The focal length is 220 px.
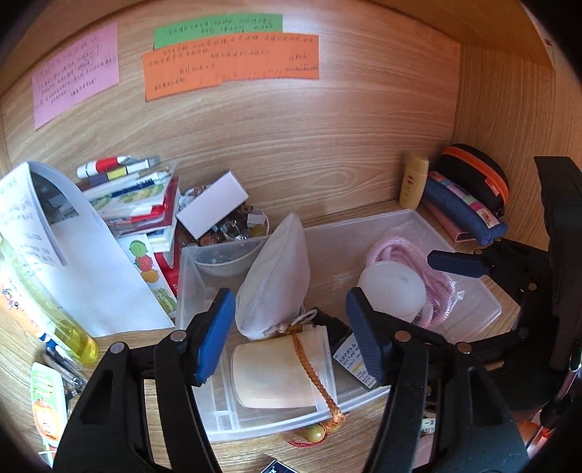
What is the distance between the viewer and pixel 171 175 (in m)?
0.177

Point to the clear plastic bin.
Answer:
(484, 302)

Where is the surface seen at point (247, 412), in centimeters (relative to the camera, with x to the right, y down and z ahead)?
(-3.7, 15.0, 14.3)

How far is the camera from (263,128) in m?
0.250

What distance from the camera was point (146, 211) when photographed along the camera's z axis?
5.60 inches

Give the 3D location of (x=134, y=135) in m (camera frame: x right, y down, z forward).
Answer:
(-0.183, -0.116, 0.193)

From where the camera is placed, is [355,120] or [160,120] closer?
[160,120]

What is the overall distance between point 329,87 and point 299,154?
10.3 centimetres

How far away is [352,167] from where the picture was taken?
32.7cm

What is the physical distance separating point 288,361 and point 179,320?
0.259 feet

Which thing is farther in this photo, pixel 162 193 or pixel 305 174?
pixel 305 174

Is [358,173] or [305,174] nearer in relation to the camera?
[305,174]

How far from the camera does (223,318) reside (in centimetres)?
9.7

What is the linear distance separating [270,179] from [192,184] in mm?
103

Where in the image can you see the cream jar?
[273,371]

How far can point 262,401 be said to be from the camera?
11.5cm

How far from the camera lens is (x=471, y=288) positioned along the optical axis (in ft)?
0.517

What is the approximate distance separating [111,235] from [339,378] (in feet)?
0.720

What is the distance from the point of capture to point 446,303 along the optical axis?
0.167m
